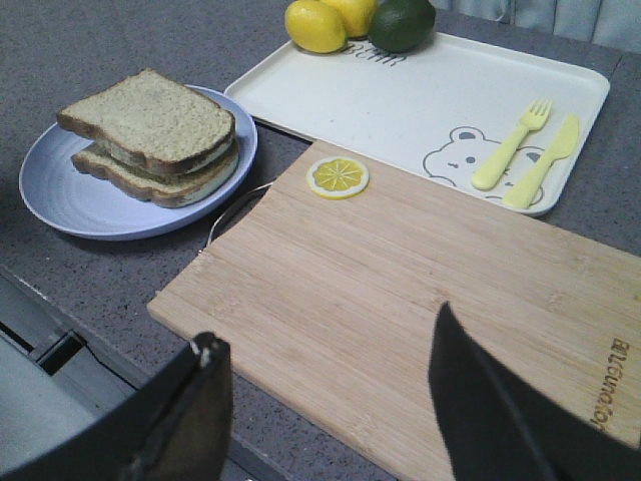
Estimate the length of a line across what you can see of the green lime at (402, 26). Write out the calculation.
True size ≈ 7.6 cm
Edge pixels: (371, 26), (433, 26)
Size in pixels = 433 - 371 = 62 px
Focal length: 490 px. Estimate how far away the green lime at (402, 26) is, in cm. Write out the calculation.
Depth = focal length * true size / size in pixels = 490 * 7.6 / 62 = 60.1 cm
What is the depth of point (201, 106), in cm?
49.1
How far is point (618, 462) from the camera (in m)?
0.062
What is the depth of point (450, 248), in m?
0.403
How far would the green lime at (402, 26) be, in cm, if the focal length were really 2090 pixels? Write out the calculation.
Depth = focal length * true size / size in pixels = 2090 * 7.6 / 62 = 256.2 cm
